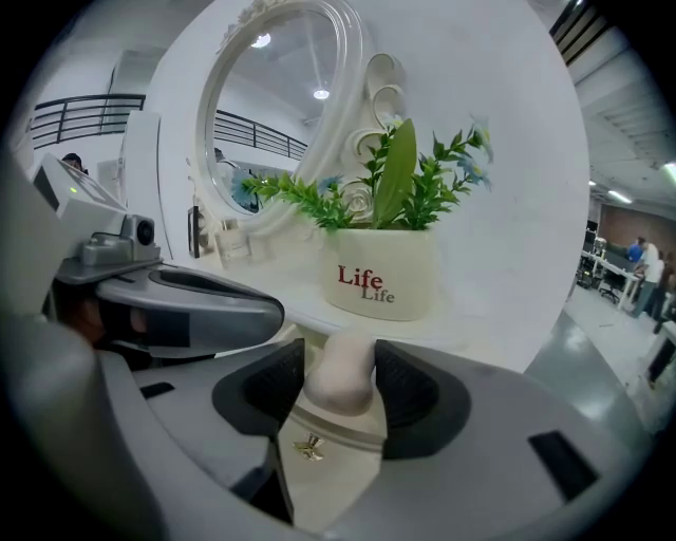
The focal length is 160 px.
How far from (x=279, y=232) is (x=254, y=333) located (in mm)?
243

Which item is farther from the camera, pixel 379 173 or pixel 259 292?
pixel 379 173

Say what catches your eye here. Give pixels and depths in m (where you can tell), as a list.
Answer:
- plant pot (379,286): 0.124 m
- pale pink makeup sponge (340,379)
- small gold knob (308,447)

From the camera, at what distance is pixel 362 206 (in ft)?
0.660

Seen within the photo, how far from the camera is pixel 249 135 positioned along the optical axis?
11.345ft

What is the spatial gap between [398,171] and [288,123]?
6.687 metres

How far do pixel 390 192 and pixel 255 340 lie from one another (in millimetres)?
143

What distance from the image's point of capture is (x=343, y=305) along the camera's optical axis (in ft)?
0.491

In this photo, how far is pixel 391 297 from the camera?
0.406 ft

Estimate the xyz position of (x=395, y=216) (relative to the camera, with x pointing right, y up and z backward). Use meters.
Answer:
(0.045, 0.042, -0.126)

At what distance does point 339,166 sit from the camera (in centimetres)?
20.6

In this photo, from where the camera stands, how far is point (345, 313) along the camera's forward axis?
14.9 cm

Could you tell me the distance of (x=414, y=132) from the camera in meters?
0.091

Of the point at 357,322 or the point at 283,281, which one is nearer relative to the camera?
the point at 357,322

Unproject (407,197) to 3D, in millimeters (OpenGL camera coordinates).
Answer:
(52, 56, -116)

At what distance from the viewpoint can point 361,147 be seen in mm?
182

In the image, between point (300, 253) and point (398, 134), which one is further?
point (300, 253)

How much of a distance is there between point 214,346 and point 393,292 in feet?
0.402
